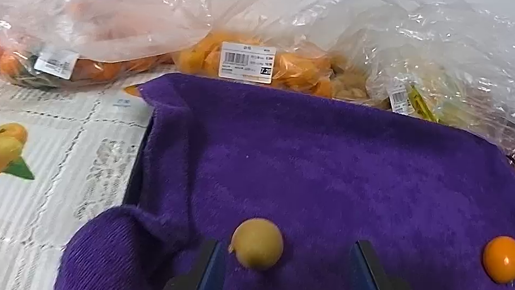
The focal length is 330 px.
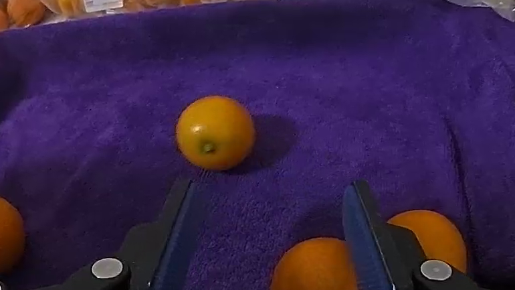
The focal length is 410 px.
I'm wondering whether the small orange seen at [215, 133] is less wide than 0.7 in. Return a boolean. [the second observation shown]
false
